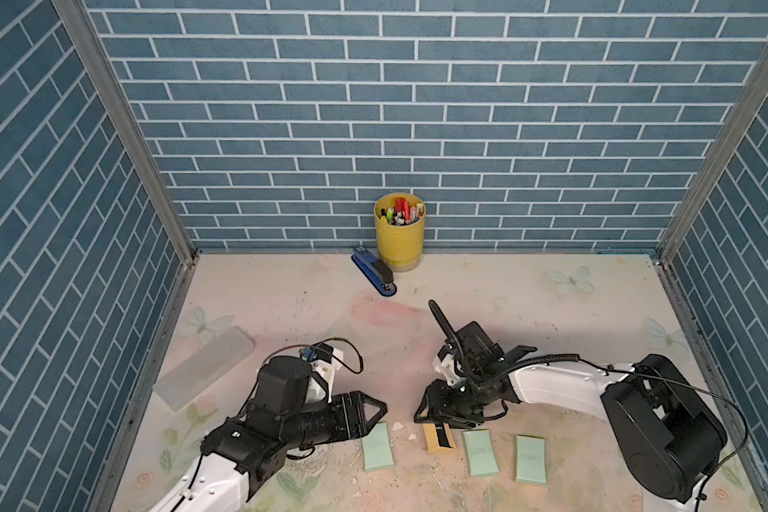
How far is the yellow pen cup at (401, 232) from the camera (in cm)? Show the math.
Actual span ≈ 18.5 cm
Edges: (401, 192), (401, 273)
Span in pixels = 273 - 192 = 81 px
Focal length ≈ 500 px
Distance = focal length × actual span / span in pixels = 500 × 18.5 / 81 = 114.2 cm
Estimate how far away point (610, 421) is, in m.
0.54
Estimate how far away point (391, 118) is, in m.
0.99
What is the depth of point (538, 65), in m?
0.91
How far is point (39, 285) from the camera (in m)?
0.77
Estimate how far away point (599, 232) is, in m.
1.24
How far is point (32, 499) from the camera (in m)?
0.75
